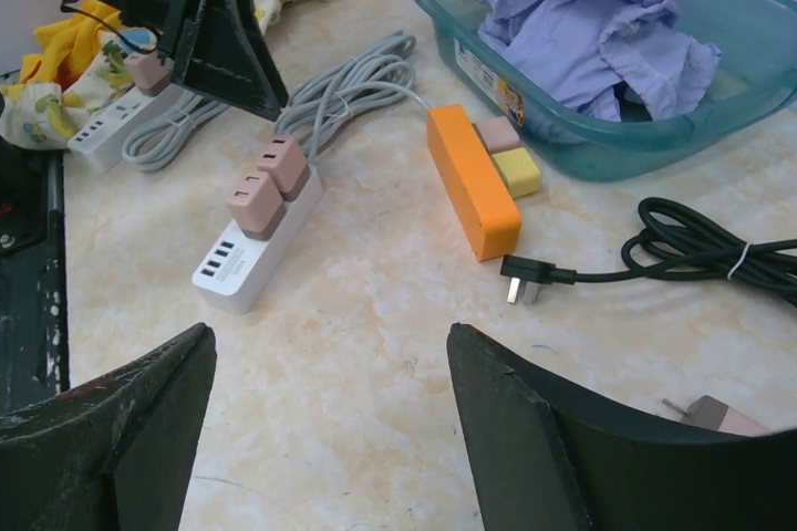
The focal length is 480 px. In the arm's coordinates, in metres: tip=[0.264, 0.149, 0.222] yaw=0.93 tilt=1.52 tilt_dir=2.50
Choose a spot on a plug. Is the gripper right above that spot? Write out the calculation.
Plug: at (528, 271)
Where the gripper would land: (380, 489)
Offset right in the picture ≈ 0.120 m
Offset up in the picture ≈ 0.140 m
Picture right, in the arm's axes = (cos(yaw), sin(yaw)) = (cos(0.93), sin(0.93)) = (0.598, 0.802)
Picture up, in the arm's axes = (-sin(yaw), cos(yaw)) = (-0.802, 0.598)
Move = offset right × picture right + offset up × picture up = 0.120 × (0.598, 0.802) + 0.140 × (-0.802, 0.598) = (-0.041, 0.180) m
New position = tip + move = (0.264, 0.149) + (-0.041, 0.180) = (0.223, 0.329) m
Distance to move = √((-0.041)² + 0.180²) = 0.185 m
Lined up (within 0.02 m)? 0.185 ≥ 0.02, so no
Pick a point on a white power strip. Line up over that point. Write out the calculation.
White power strip: at (235, 271)
Where the gripper would land: (380, 489)
Offset right in the picture ≈ -0.112 m
Offset up in the picture ≈ 0.167 m
Picture right, in the arm's axes = (cos(yaw), sin(yaw)) = (cos(0.93), sin(0.93)) = (0.598, 0.802)
Picture up, in the arm's axes = (-sin(yaw), cos(yaw)) = (-0.802, 0.598)
Move = offset right × picture right + offset up × picture up = -0.112 × (0.598, 0.802) + 0.167 × (-0.802, 0.598) = (-0.201, 0.010) m
New position = tip + move = (0.264, 0.149) + (-0.201, 0.010) = (0.063, 0.159) m
Distance to move = √((-0.201)² + 0.010²) = 0.201 m
Lined up already (within 0.02 m)? 0.201 ≥ 0.02, so no
